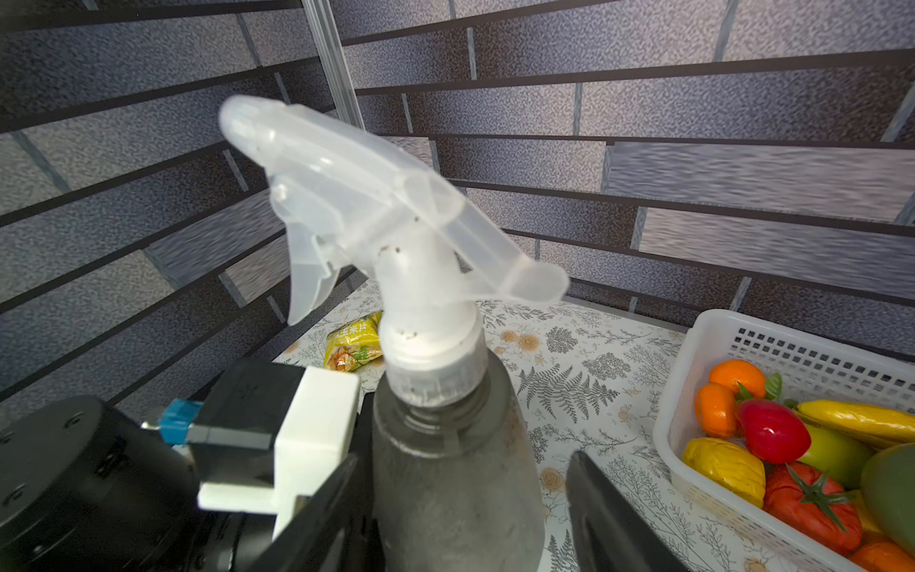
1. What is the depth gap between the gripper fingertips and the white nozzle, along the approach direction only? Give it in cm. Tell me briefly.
About 0.9 cm along the axis.
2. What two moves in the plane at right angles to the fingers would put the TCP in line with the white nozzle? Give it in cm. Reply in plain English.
Needs 2.2 cm to the left and 7.0 cm up to point at the white nozzle.
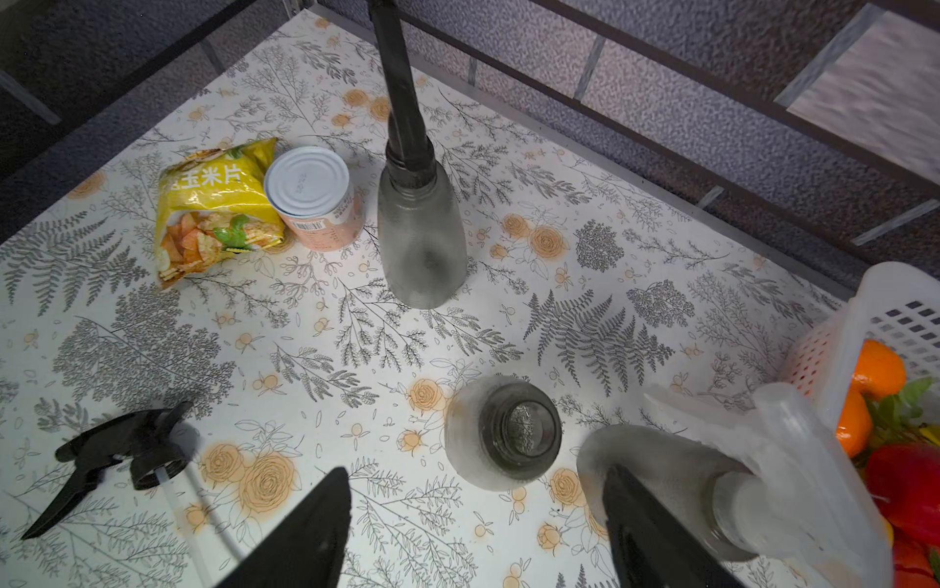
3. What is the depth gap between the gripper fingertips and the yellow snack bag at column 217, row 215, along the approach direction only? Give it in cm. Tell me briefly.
About 24.0 cm along the axis.
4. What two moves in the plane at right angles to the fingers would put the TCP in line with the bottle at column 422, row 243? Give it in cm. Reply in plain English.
Needs 4.1 cm to the left and 1.1 cm up to point at the bottle at column 422, row 243.
